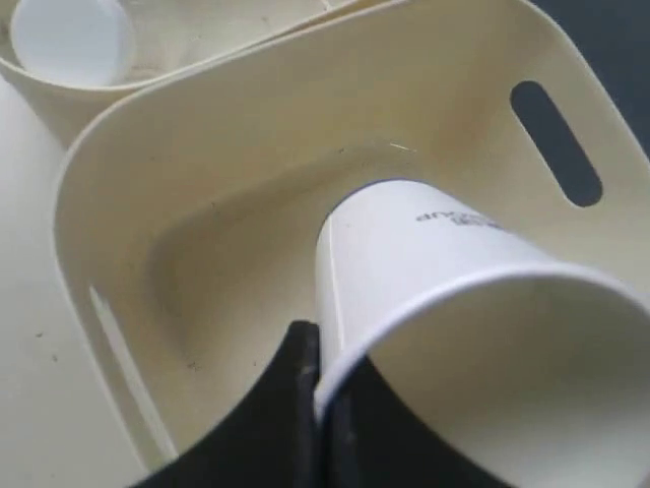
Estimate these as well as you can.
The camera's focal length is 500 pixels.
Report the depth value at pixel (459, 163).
13.2 inches
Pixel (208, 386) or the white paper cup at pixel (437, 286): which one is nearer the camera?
The white paper cup at pixel (437, 286)
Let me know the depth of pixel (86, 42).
8.5 inches
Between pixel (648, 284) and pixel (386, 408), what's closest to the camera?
Pixel (386, 408)
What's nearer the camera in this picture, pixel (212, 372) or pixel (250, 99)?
Pixel (250, 99)
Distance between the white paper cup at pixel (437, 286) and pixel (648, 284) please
8.2 inches
